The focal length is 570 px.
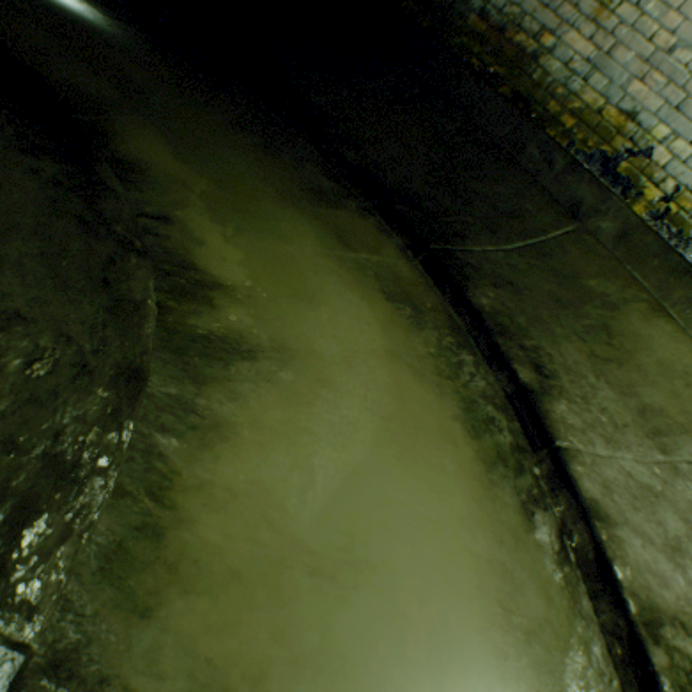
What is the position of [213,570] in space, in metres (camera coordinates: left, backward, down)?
(0.30, -1.23, 0.50)

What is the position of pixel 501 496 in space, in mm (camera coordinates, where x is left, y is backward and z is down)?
(-549, -2128, 544)

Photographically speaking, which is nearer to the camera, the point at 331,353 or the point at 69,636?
the point at 69,636

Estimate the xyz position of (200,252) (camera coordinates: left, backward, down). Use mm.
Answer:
(530, -1994, -338)

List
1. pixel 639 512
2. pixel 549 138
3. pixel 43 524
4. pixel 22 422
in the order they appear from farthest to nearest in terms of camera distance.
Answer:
pixel 549 138, pixel 639 512, pixel 22 422, pixel 43 524

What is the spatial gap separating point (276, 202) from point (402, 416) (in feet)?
3.92

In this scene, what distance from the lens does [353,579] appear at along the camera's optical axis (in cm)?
146

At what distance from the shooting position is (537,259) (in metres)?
3.63

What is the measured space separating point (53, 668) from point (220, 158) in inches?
86.2

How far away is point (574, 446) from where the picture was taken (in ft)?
8.04

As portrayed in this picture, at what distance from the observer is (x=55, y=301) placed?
1.26 metres

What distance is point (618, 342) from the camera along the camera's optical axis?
332 centimetres

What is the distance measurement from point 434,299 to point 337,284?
70 cm

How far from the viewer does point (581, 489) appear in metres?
2.26

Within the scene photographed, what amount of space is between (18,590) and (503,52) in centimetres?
444

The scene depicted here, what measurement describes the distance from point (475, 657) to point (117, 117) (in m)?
2.31

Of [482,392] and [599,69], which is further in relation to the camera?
[599,69]

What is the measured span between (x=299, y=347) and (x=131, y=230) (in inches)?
27.0

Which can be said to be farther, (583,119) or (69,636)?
(583,119)

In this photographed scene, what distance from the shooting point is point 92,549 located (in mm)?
1091

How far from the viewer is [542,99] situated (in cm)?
414

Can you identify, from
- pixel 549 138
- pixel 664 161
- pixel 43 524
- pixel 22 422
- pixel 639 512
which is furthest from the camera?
pixel 549 138

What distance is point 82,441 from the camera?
1086 mm
